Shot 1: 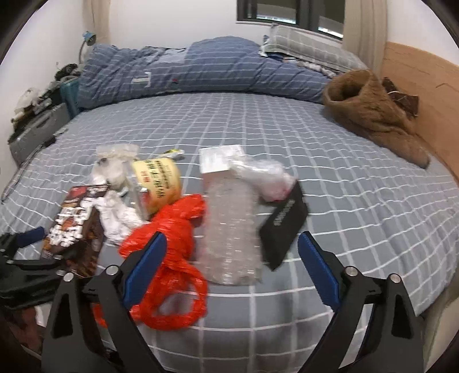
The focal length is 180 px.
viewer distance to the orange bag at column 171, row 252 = 14.8 cm.
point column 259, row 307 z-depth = 14.5 cm.
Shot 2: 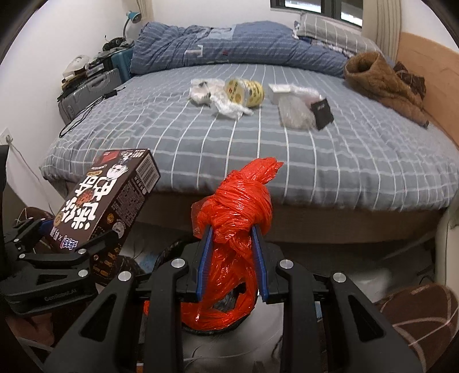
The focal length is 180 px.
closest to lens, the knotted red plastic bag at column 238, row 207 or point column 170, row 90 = The knotted red plastic bag at column 238, row 207.
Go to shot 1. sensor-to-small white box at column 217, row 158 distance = 27.3 cm.
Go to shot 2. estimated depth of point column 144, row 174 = 17.5 cm.
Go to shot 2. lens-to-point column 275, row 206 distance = 33.7 cm.
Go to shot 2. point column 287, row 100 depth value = 37.2 cm.
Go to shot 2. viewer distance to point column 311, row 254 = 64.3 cm.
